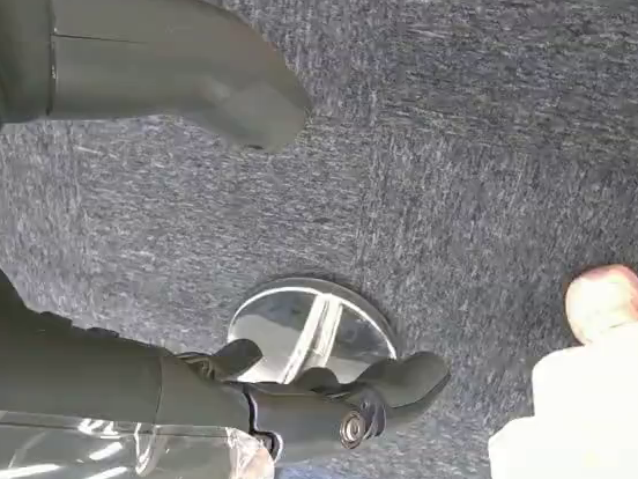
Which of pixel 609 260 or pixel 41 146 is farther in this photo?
pixel 41 146

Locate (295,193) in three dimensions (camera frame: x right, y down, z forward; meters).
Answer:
(-0.038, -0.073, 0.808)

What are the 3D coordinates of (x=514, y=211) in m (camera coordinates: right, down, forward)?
(0.284, -0.041, 0.727)

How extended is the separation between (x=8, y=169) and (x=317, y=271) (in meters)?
0.624

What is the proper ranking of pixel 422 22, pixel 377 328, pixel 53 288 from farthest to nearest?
pixel 53 288
pixel 377 328
pixel 422 22

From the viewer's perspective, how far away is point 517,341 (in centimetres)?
82.1

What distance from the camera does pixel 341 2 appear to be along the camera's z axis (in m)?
0.664

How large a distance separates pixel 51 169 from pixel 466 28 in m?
0.748

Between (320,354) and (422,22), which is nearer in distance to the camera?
(422,22)

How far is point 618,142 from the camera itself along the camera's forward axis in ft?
2.138

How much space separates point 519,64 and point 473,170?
0.495ft

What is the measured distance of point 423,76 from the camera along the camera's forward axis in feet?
2.228

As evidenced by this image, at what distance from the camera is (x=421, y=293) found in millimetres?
829

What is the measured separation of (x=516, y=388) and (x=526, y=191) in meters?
0.361

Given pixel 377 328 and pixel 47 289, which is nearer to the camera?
pixel 377 328

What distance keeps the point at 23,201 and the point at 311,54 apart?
25.71 inches

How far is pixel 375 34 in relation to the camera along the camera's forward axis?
2.202 feet

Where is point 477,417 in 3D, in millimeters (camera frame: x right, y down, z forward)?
(291, 325, 909)

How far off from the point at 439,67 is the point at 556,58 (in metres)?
0.143

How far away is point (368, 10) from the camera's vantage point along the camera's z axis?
66.1 centimetres

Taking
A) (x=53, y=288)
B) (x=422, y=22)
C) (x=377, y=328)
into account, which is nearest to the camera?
(x=422, y=22)

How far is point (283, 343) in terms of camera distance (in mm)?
907

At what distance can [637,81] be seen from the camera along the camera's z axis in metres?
0.617
